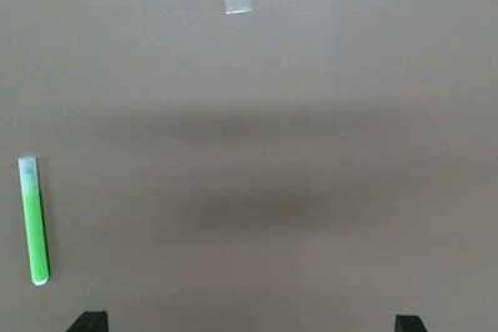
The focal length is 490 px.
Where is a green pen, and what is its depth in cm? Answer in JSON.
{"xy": [28, 167], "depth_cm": 46.7}
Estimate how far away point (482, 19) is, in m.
0.459
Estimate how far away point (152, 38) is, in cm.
44.9
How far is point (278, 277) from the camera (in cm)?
50.7
